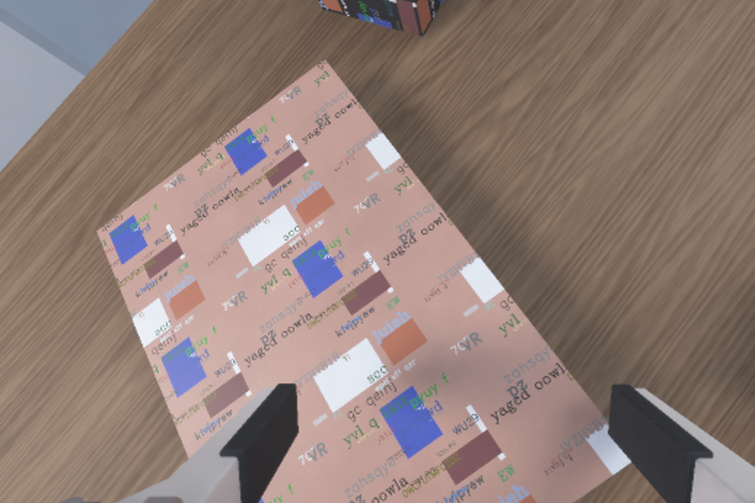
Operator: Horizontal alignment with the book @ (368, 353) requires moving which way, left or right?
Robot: In the photo, the book @ (368, 353) is found to the left of the gripper.
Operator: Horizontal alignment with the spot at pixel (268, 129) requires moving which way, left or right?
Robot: In the photo, the spot at pixel (268, 129) is found to the left of the gripper.
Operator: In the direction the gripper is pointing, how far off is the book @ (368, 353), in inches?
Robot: Measured along the approach axis, the fingertips are short of the book @ (368, 353) by 1.1in.
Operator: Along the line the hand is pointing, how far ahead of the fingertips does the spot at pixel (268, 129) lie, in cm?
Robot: Measured along the approach axis, the fingertips are short of the spot at pixel (268, 129) by 7.2cm.
